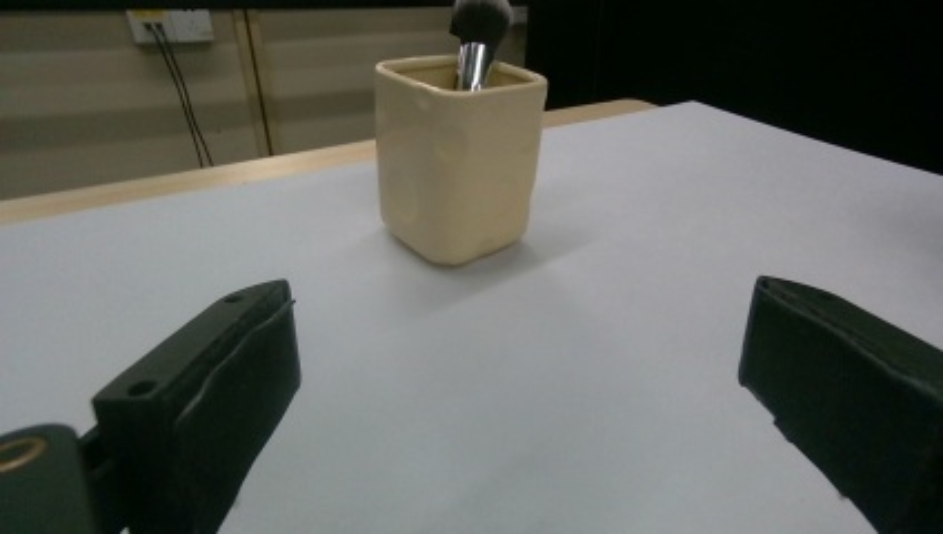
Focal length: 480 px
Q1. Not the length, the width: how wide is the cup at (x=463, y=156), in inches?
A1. 3.7

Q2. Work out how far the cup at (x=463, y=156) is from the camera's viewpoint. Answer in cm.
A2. 25.5

